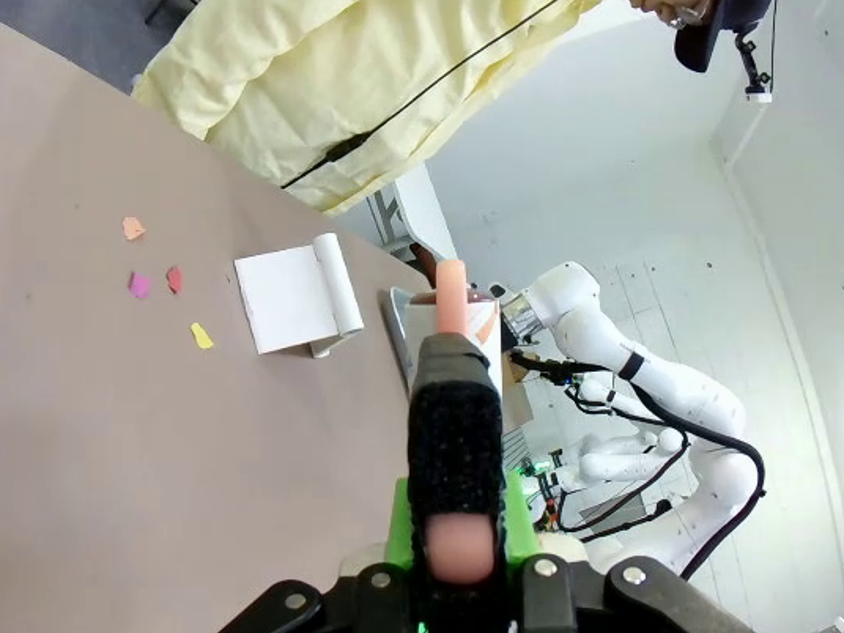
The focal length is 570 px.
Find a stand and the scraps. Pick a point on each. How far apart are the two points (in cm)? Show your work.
Stand: at (299, 292), depth ≈ 57.0 cm
Scraps: at (172, 281), depth ≈ 44.2 cm
Offset in the image plane ≈ 8.1 cm
Depth offset = 57.0 - 44.2 = 12.8 cm
Straight-line distance = sqrt(offset in the image plane^2 + depth offset^2) = sqrt(8.1^2 + 12.8^2) = 15.1 cm
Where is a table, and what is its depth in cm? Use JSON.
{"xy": [62, 414], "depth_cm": 29.2}
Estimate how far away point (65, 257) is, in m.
0.327
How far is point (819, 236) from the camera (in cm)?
264.3
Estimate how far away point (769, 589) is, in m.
3.349
